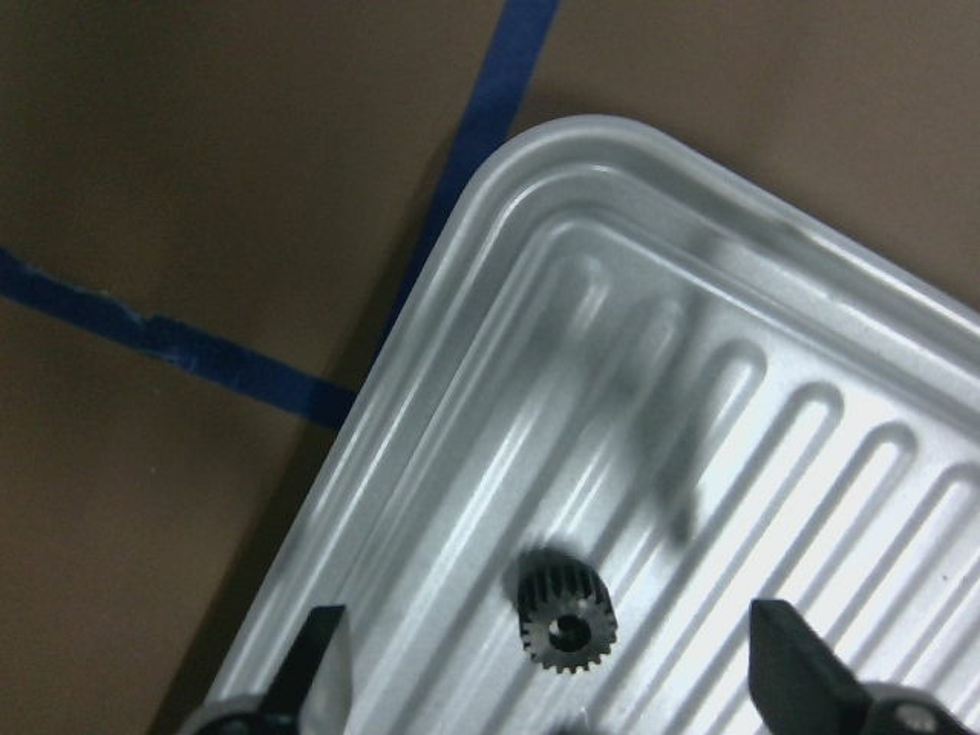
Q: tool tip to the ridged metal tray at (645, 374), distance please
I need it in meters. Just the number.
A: 0.061
